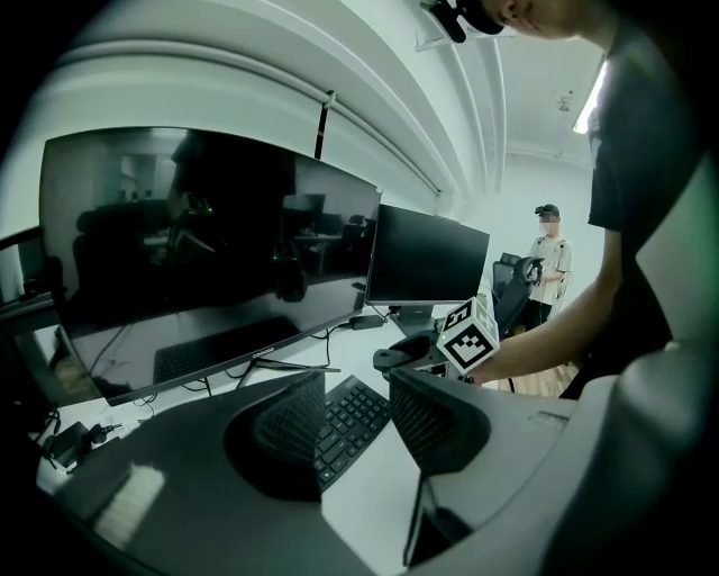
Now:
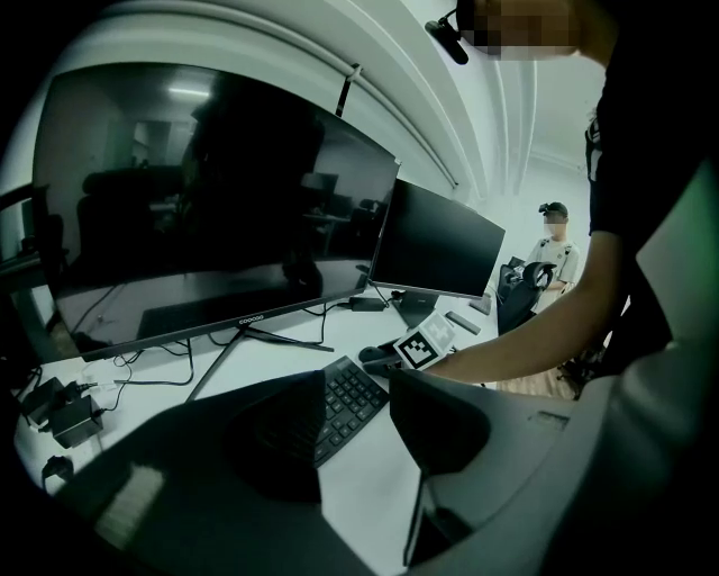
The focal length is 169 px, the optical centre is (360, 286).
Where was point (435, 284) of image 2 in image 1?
[429, 294]
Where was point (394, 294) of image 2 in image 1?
[392, 308]
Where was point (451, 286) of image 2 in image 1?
[444, 294]
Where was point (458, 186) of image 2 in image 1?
[441, 192]
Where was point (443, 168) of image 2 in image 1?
[424, 178]
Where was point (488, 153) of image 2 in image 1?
[465, 157]
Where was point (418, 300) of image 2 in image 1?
[415, 312]
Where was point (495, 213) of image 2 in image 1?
[480, 213]
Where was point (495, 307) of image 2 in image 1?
[492, 306]
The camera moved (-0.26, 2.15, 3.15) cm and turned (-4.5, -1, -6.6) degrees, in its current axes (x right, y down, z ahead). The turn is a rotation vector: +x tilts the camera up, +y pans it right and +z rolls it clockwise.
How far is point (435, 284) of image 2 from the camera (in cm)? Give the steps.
Match in image 1: (429, 294)
Lens distortion: small
With the camera's turn undone = (429, 294) rotated by (4.5, 1, 6.6) degrees = (432, 289)
Shift in y = 289 − 284 = 5 px, too small to triangulate
Depth by eye ≈ 58.6 cm
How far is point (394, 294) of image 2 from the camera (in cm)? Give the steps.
Match in image 1: (392, 308)
Lens distortion: small
With the camera's turn undone = (392, 308) rotated by (4.5, 1, 6.6) degrees = (393, 298)
Shift in y = 298 − 294 = 4 px, too small to triangulate
Depth by eye ≈ 76.6 cm
